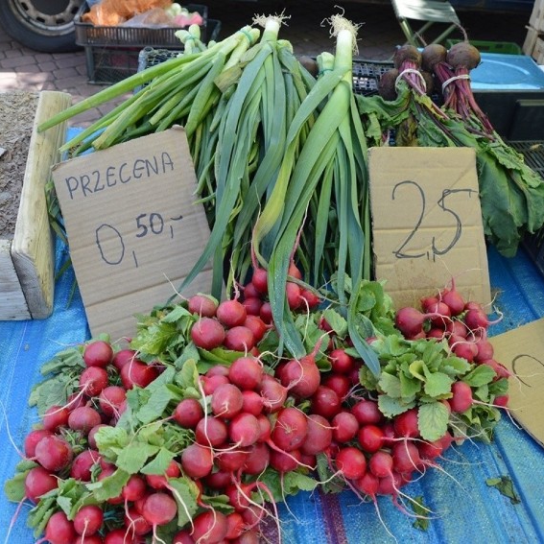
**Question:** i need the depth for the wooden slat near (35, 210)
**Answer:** 830 mm.

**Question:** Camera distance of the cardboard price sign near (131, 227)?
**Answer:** 811 mm.

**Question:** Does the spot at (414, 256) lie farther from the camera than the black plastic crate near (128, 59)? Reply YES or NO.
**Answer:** NO.

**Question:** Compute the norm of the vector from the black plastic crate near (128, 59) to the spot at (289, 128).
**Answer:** 1045 mm.

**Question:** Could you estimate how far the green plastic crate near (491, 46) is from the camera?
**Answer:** 1624 mm.

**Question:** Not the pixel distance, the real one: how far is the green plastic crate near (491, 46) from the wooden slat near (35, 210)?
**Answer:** 1216 mm.

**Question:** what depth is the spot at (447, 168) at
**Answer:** 835 mm.

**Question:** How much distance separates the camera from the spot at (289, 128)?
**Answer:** 814 mm.

